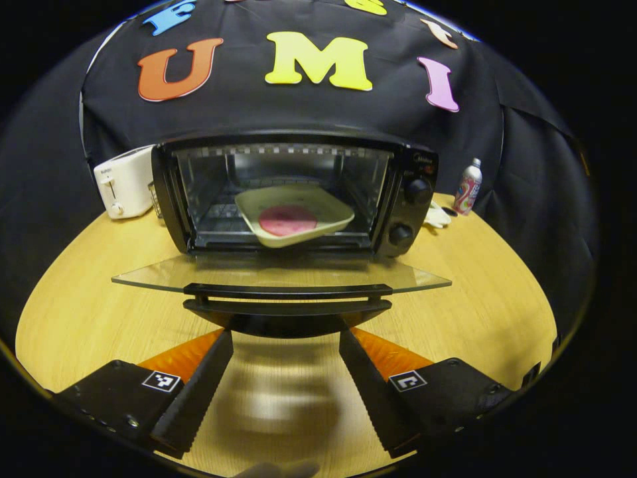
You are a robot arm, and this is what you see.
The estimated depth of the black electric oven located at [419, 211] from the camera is 240 millimetres.
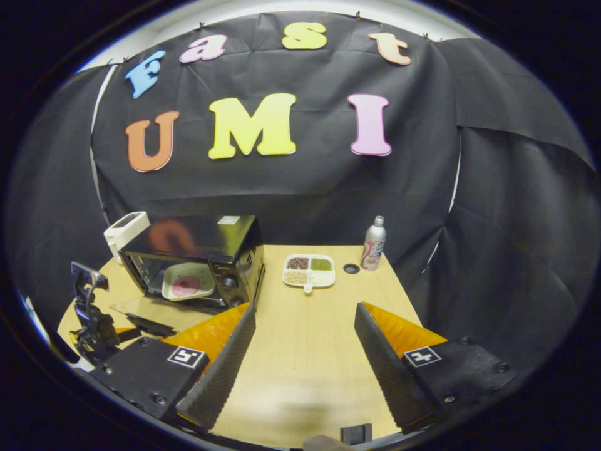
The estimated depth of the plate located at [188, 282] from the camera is 439 millimetres.
